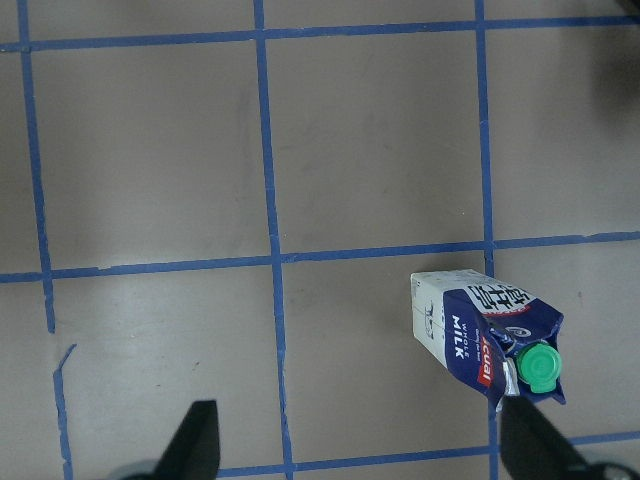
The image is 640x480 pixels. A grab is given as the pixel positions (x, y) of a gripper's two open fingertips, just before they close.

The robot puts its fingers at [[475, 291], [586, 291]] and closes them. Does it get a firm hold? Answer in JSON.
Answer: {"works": false, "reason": "slips"}

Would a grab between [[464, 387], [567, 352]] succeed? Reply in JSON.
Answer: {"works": true}

